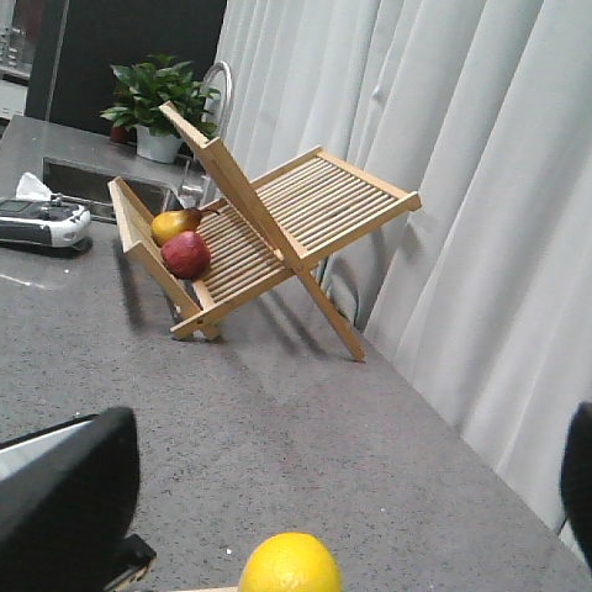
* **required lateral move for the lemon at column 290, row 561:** left
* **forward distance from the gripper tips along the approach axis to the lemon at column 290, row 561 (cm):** 19
